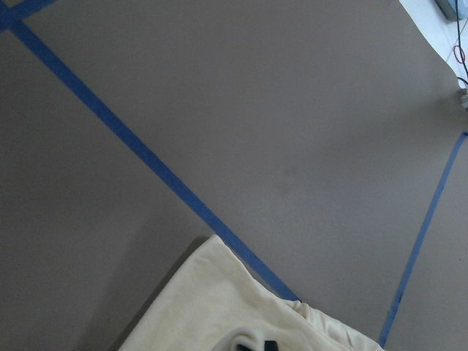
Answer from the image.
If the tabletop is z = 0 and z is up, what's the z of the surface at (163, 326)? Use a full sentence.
The surface at (163, 326) is 0.0 cm above the tabletop.
